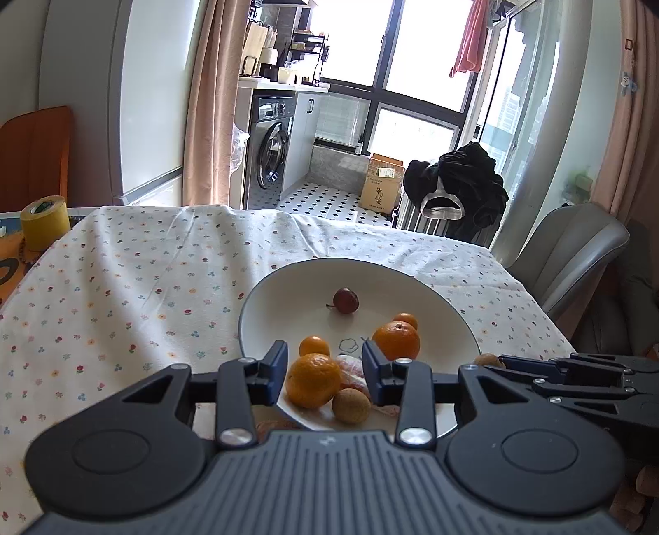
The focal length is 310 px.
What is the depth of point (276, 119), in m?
1.649
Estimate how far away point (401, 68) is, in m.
2.142
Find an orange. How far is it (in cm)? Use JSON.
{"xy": [314, 376], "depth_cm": 19.0}
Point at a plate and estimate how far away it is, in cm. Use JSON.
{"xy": [284, 307], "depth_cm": 26.9}
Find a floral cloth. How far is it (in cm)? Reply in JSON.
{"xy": [140, 290], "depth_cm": 26.7}
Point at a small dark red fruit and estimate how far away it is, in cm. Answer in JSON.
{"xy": [346, 301], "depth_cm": 28.8}
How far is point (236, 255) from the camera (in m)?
0.343
